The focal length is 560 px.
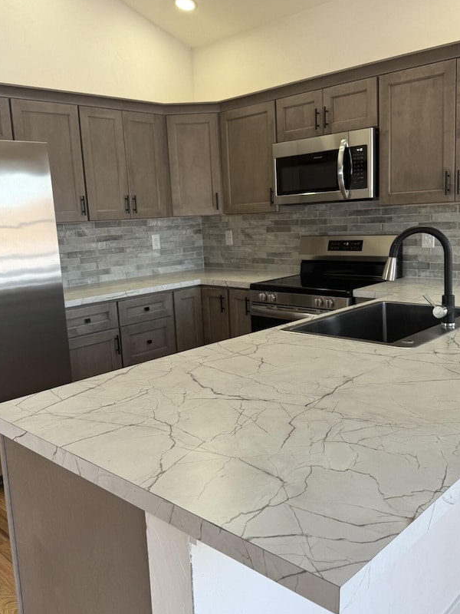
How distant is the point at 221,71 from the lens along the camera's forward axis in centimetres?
433

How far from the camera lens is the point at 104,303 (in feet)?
11.5

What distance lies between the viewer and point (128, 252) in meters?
4.37

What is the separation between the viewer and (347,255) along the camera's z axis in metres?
3.77

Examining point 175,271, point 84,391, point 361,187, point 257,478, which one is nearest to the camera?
point 257,478

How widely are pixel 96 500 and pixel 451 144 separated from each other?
8.69 ft

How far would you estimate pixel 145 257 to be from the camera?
14.7ft

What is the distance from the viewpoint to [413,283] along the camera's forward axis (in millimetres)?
3262

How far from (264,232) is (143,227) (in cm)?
97

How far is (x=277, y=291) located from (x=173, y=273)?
1.34 meters

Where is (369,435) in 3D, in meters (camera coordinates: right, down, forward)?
(0.27, 0.25, 1.08)

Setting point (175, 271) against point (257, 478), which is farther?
point (175, 271)

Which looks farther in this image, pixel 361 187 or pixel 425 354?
pixel 361 187

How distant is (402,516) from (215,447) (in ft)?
1.26

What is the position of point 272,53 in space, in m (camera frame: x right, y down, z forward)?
(0.31, -1.82, 3.98)

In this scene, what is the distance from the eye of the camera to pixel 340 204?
3847 millimetres

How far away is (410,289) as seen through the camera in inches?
118

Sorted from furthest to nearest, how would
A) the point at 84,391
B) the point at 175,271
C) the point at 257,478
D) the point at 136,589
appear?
1. the point at 175,271
2. the point at 84,391
3. the point at 136,589
4. the point at 257,478

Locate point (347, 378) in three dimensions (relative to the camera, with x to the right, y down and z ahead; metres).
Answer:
(0.31, 0.19, 1.45)

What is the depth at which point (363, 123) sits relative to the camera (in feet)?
10.8

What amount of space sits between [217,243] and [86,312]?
1.67 m

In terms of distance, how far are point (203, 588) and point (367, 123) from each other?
9.64ft

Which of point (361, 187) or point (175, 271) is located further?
point (175, 271)
